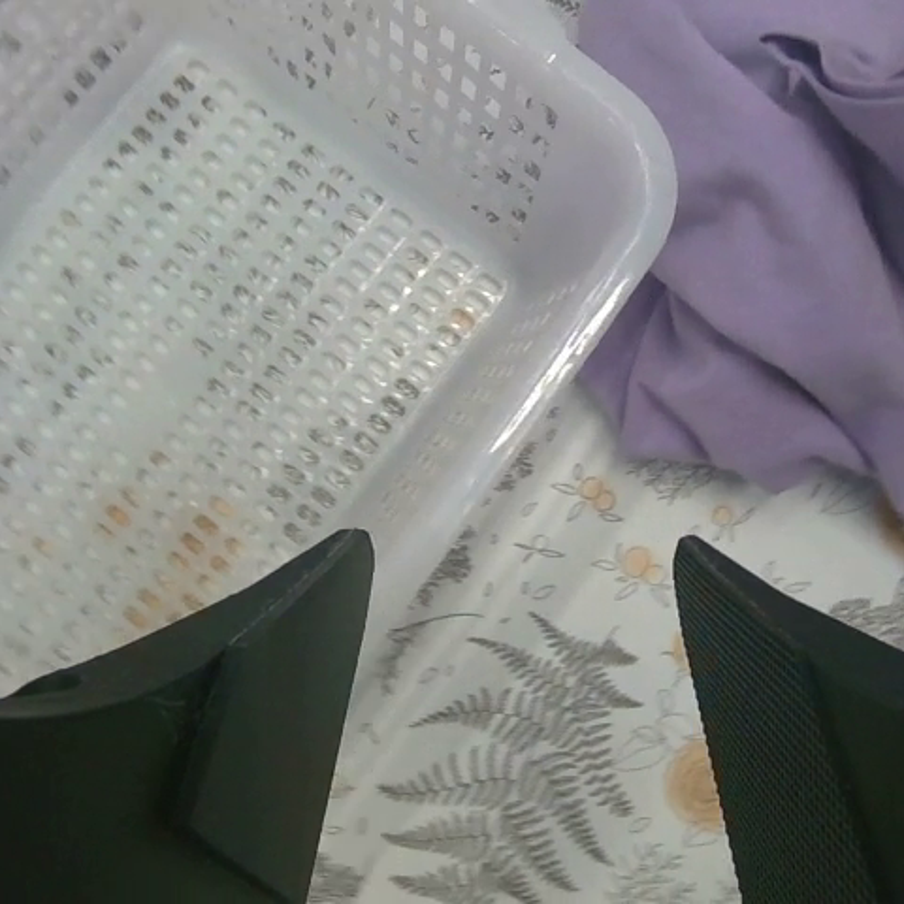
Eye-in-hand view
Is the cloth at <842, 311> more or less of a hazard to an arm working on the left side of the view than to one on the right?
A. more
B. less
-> B. less
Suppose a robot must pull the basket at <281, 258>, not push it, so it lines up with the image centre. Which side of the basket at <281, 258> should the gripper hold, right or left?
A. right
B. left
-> A. right
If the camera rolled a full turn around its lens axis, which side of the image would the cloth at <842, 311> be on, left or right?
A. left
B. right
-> B. right
